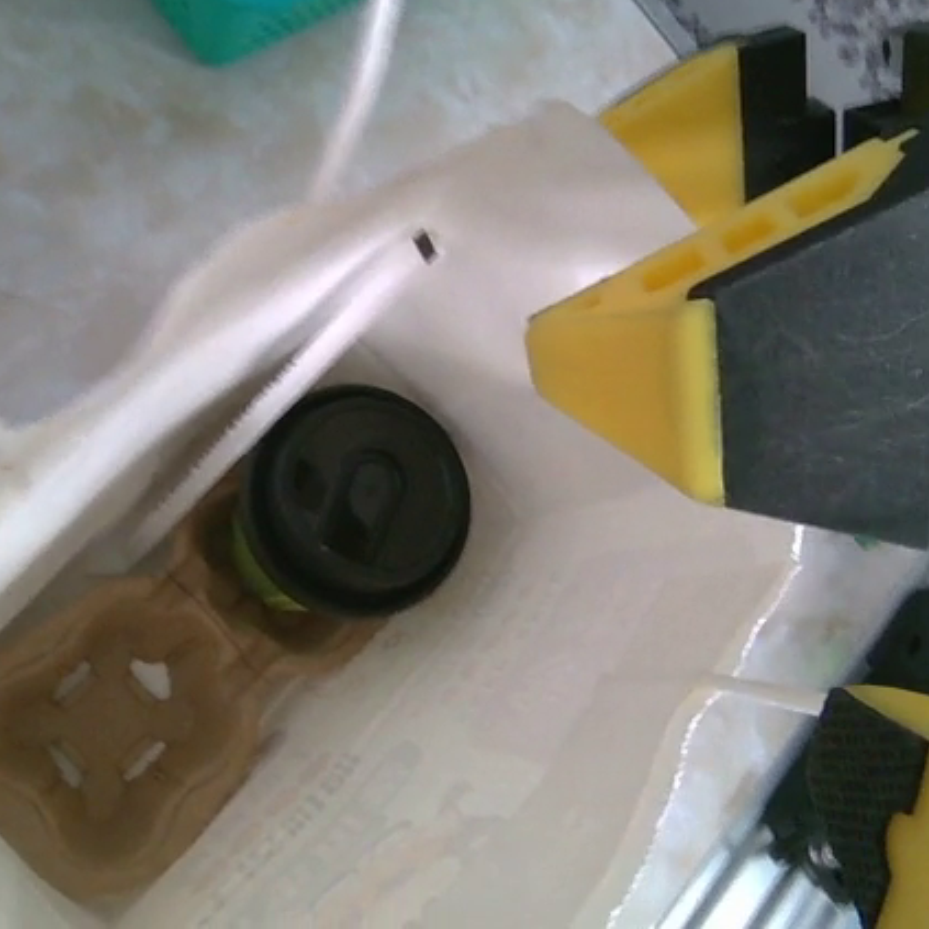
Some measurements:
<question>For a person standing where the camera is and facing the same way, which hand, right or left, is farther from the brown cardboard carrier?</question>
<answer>right</answer>
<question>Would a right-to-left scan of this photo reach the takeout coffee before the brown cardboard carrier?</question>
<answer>yes</answer>
